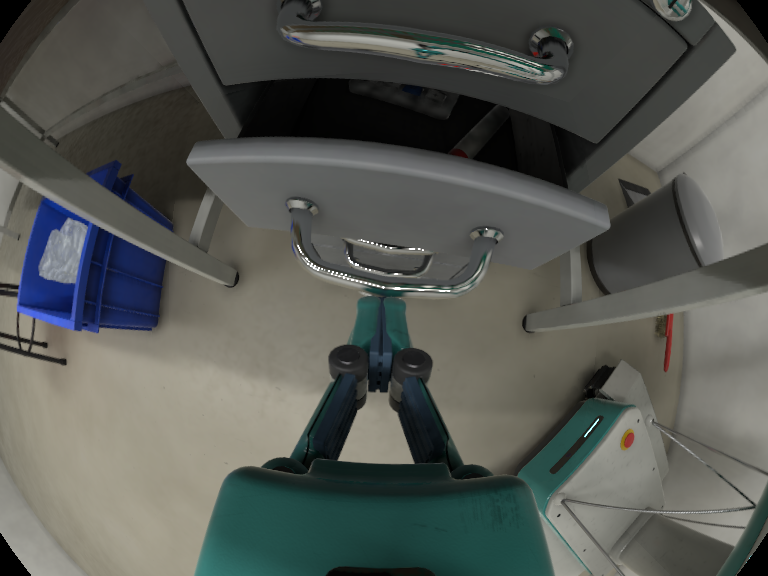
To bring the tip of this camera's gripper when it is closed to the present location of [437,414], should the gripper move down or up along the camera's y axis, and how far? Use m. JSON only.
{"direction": "down", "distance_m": 0.018}

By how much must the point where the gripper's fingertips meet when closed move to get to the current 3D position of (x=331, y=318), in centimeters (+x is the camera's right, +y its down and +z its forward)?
(-11.3, 4.5, 45.6)

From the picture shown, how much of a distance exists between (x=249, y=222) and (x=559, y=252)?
221 millimetres

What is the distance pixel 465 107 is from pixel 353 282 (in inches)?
8.35

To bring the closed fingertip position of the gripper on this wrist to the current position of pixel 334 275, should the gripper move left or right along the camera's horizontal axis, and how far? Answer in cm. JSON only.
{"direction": "left", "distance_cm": 2.4}

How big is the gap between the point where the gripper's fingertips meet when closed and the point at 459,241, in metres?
0.081

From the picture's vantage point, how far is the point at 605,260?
57.1 cm

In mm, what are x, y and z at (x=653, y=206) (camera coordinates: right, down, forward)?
(617, -187, 391)

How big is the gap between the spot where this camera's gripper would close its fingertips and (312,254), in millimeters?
54

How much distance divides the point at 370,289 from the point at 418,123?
6.54 inches

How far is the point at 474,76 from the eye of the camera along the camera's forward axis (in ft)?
0.332

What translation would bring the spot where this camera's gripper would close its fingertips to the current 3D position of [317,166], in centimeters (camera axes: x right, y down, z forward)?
(-2.8, -7.5, -2.4)

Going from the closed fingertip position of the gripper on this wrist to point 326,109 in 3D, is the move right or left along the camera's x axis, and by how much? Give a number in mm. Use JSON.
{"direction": "left", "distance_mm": 51}

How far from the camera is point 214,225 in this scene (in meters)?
0.471

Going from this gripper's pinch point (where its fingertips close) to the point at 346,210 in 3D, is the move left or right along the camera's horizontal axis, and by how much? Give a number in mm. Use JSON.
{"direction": "left", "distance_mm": 20}

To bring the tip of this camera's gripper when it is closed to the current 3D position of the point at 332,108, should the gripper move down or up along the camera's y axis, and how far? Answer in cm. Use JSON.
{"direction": "up", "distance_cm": 18.6}

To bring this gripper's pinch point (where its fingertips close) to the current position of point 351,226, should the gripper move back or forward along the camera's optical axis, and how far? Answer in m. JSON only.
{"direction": "forward", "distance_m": 0.039}

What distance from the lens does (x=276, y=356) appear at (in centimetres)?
56.9

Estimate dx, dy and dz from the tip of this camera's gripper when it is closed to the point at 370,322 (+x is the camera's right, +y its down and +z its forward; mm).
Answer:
(-4, -6, -16)

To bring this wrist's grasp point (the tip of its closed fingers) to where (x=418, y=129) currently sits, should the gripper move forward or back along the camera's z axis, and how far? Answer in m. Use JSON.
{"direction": "forward", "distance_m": 0.074}
